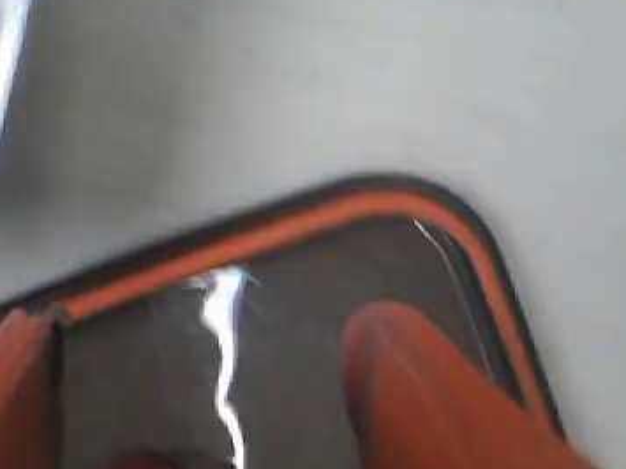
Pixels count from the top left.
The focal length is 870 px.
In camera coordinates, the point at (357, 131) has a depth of 27.2 centimeters.
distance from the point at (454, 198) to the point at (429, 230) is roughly 1.3 centimeters
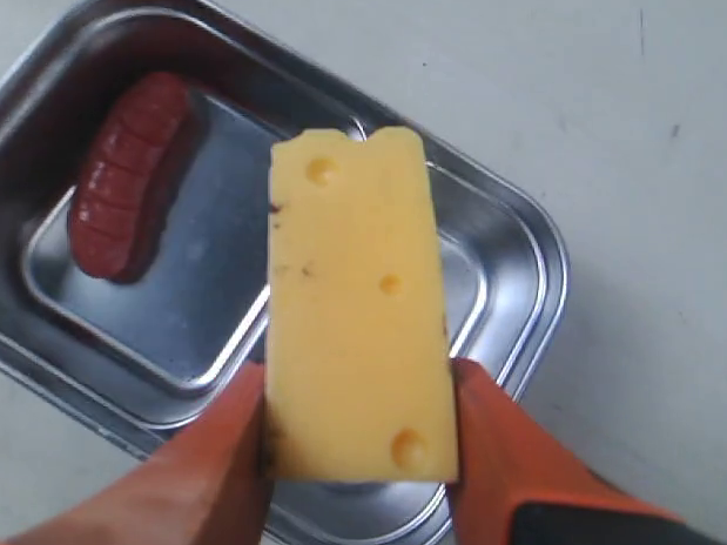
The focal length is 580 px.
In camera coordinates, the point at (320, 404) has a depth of 9.6 centimeters.
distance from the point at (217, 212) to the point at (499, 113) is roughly 14.7 centimeters
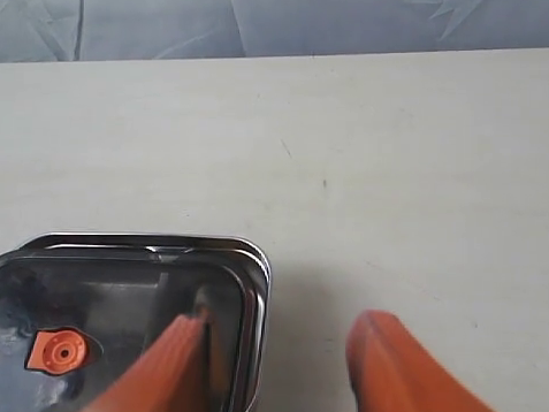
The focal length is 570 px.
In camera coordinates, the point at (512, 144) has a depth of 53.8 centimeters.
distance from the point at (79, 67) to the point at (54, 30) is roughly 12.3 centimeters
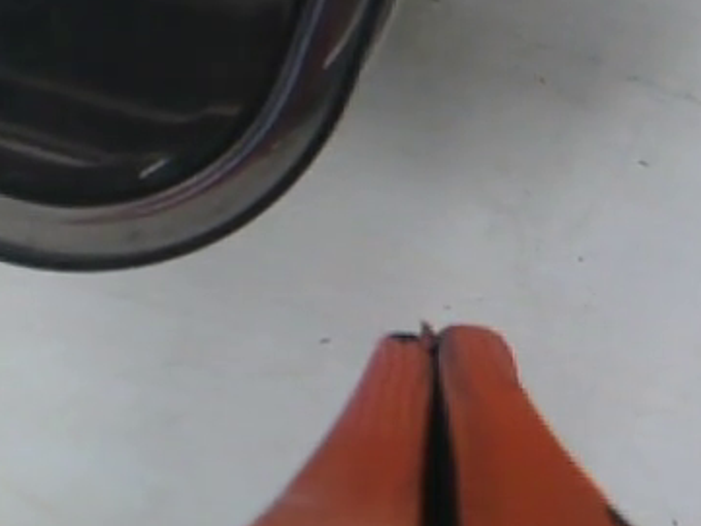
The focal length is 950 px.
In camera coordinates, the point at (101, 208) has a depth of 13.9 centimeters.
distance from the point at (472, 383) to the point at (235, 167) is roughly 5.3 centimeters
